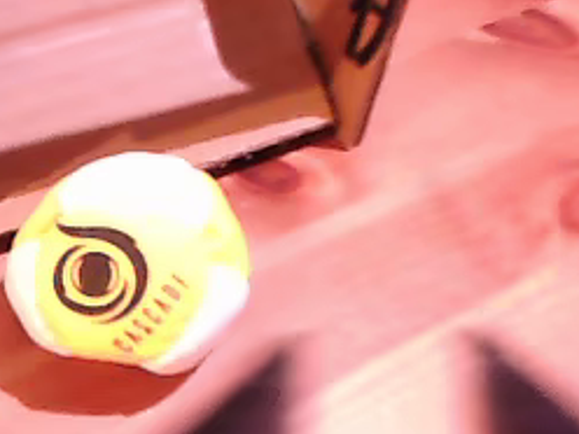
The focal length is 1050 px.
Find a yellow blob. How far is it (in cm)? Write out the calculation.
Position in the image: (129, 267)
Endpoints: (17, 235), (249, 280)
Apparent size = √((249 - 17)² + (280 - 235)²) = 236 px
Actual size ≈ 5.7 cm
Depth = focal length · actual size / apparent size = 1050 · 5.7 / 236 = 25.4 cm
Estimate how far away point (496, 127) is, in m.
0.360
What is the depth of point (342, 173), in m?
0.333
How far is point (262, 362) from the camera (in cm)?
28.4
